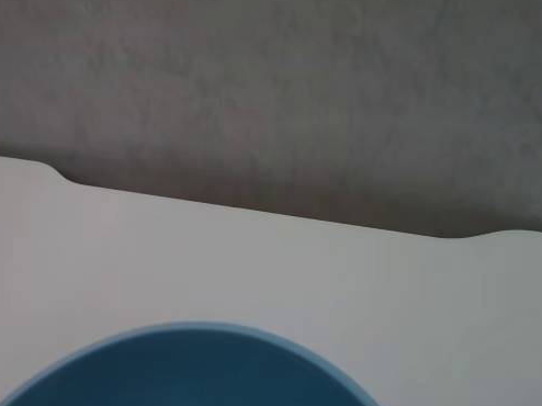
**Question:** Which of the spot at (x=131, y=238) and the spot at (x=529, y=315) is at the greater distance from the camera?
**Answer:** The spot at (x=131, y=238) is further away.

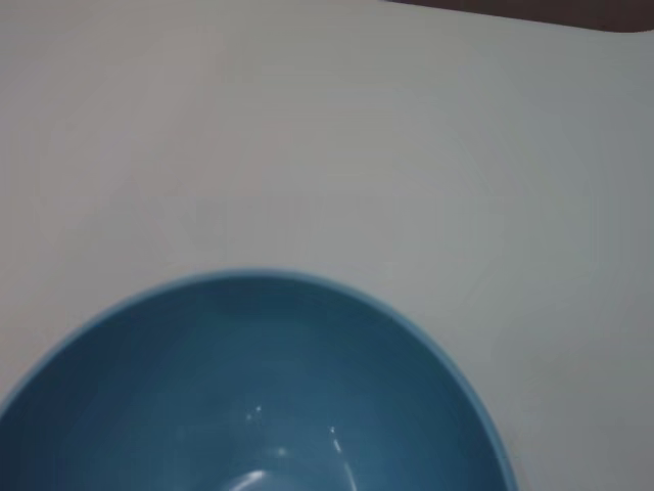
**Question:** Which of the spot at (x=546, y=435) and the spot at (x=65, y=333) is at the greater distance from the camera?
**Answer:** The spot at (x=65, y=333) is further away.

